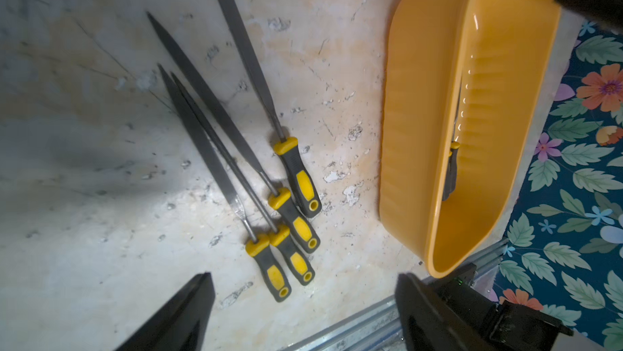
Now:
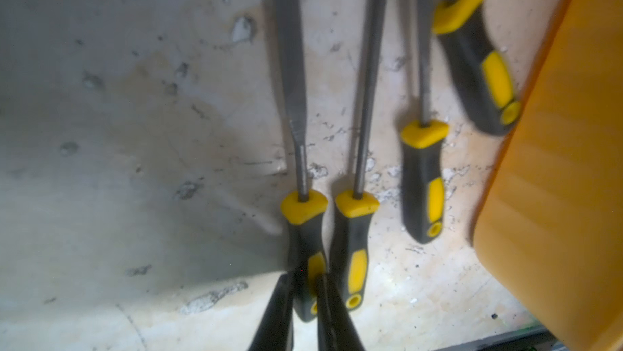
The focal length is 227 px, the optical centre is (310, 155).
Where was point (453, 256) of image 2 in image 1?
[374, 232]
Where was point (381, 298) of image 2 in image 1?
[335, 271]
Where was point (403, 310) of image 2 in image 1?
[353, 275]
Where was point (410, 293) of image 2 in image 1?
[354, 262]
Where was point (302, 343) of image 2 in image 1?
moved
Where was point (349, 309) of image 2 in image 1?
[313, 279]
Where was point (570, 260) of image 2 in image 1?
[415, 218]
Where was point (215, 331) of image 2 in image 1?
[239, 317]
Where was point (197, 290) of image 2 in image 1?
[225, 293]
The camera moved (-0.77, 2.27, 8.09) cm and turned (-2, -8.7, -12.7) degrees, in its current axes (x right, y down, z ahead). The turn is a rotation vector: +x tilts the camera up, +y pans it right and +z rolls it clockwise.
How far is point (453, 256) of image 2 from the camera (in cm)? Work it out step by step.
Match in image 1: (374, 232)
Lens distortion: small, but non-square pixels can throw off triangulation
Depth ≈ 14.2 cm
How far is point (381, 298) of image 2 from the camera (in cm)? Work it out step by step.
Match in image 1: (335, 271)
Lens distortion: small, but non-square pixels can throw off triangulation
Depth ≈ 13.4 cm
